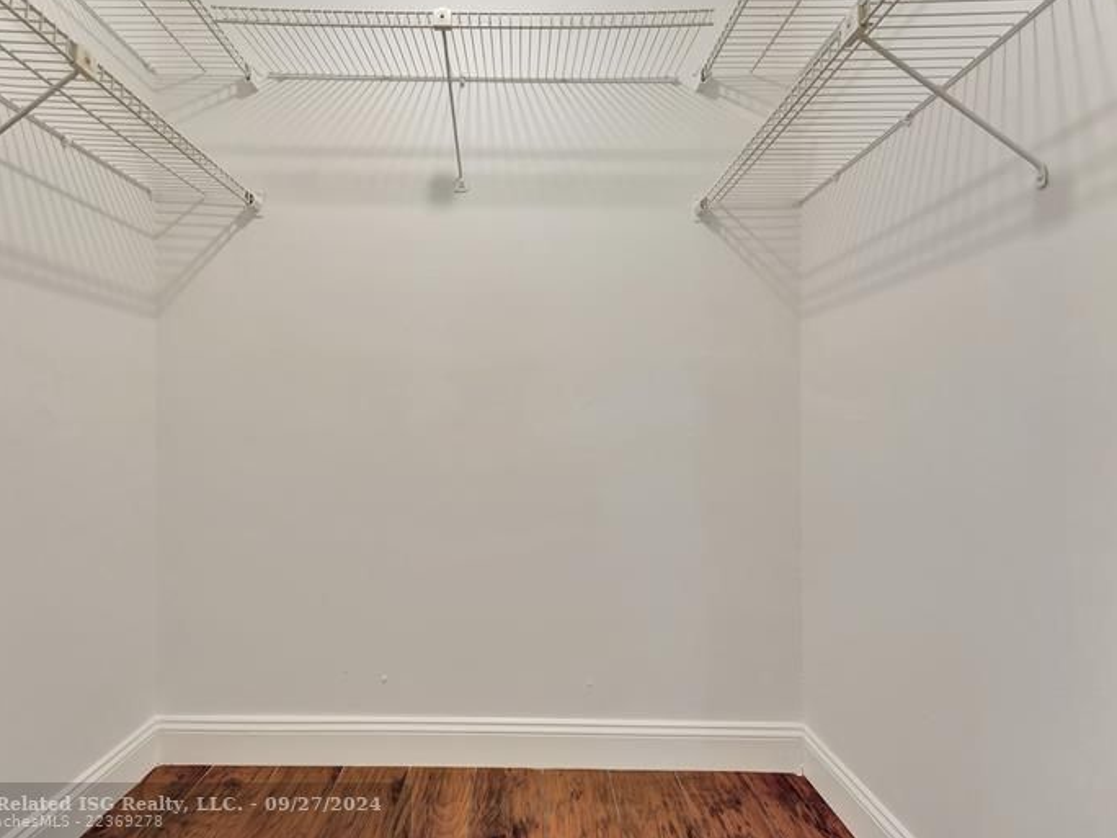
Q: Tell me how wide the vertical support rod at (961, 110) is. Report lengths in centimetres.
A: Just about 1.3 cm.
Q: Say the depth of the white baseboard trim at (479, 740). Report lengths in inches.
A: The white baseboard trim at (479, 740) sits about 69.8 in away.
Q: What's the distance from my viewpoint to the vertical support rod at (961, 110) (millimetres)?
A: The depth is 1134 mm.
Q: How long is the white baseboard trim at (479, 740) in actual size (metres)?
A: Somewhere around 1.599 m.
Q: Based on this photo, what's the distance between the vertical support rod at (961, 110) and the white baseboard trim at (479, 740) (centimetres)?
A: 166.5 cm or so.
